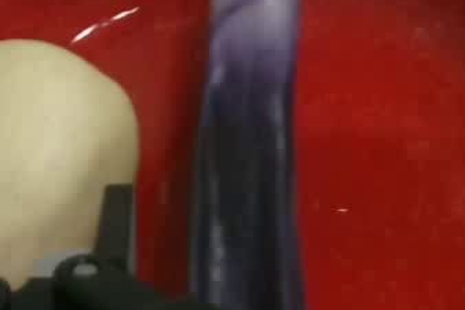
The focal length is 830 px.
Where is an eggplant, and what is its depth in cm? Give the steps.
Position in the image: (248, 117)
Opposite edges: (200, 123), (292, 121)
Apparent size = √((292 − 200)² + (123 − 121)²) = 92 px
Actual size ≈ 2.7 cm
Depth = focal length × actual size ÷ apparent size = 830 × 2.7 ÷ 92 = 24.4 cm
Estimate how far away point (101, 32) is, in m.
0.299
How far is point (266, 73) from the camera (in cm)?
25.2
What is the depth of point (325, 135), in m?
0.273
